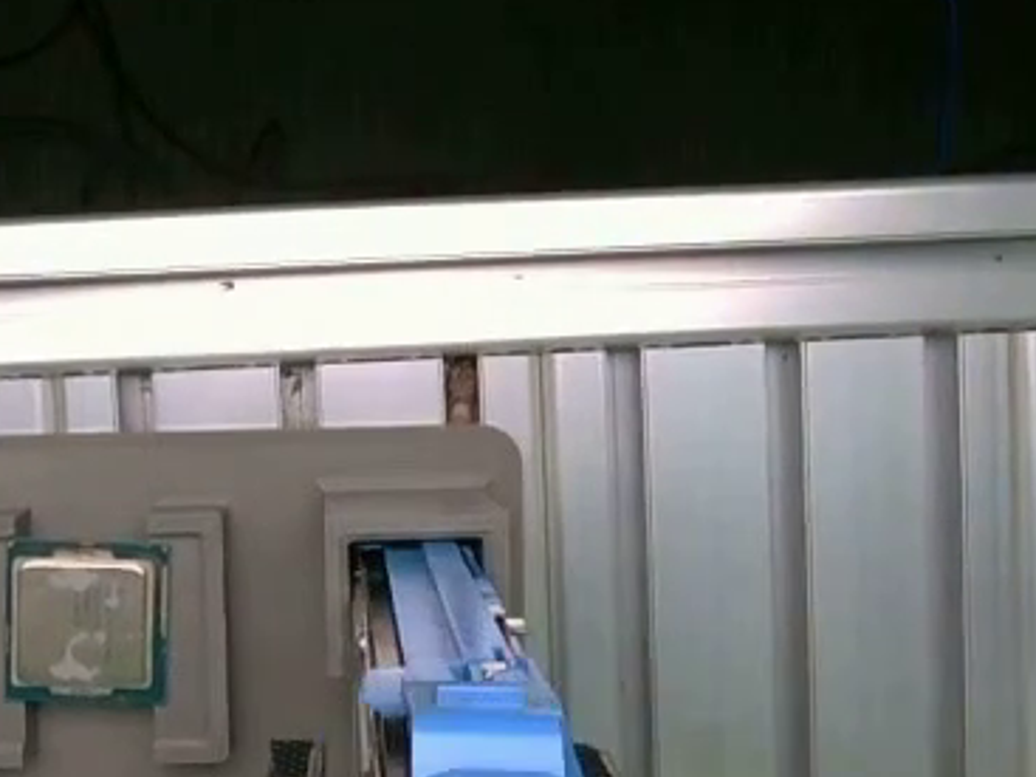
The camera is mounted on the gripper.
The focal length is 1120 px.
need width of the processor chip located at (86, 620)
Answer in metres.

0.036 metres

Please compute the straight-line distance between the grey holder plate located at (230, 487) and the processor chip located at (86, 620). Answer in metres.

0.045 metres

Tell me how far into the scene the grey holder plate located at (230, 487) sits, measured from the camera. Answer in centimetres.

26.9 centimetres

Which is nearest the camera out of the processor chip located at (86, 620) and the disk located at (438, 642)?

the disk

